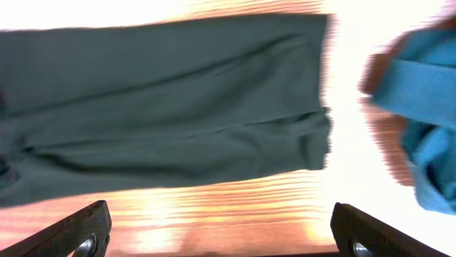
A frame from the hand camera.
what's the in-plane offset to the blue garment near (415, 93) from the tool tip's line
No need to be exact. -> 17 cm to the right; 1 cm up
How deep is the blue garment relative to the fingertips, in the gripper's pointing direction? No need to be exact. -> 13 cm
